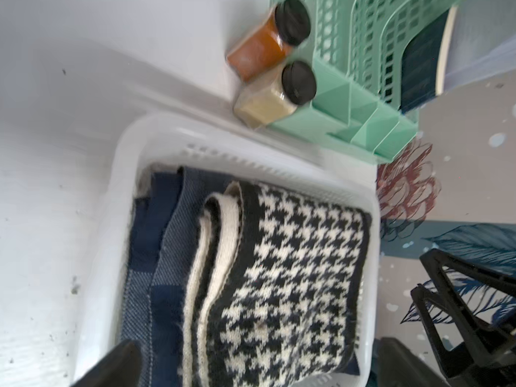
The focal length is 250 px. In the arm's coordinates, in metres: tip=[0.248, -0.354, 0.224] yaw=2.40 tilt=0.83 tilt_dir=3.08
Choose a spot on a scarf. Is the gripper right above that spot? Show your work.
Scarf: pixel (287, 282)
Going straight down, the gripper lands at: (151, 277)
Gap right in the image ≈ 0.116 m
Gap up in the image ≈ -0.017 m
Image right, in the arm's axes = (cos(yaw), sin(yaw)) = (cos(2.40), sin(2.40)) = (-0.737, 0.675)
Image up, in the arm's axes = (-sin(yaw), cos(yaw)) = (-0.675, -0.737)
Move = gap right × image right + gap up × image up = 0.116 × (-0.737, 0.675) + (-0.017) × (-0.675, -0.737) = (-0.074, 0.091) m
Target = tip + move = (0.248, -0.354) + (-0.074, 0.091) = (0.174, -0.263) m
Length of the move = √((-0.074)² + 0.091²) = 0.117 m
Lined up (within 0.02 m)? 0.117 ≥ 0.02, so no
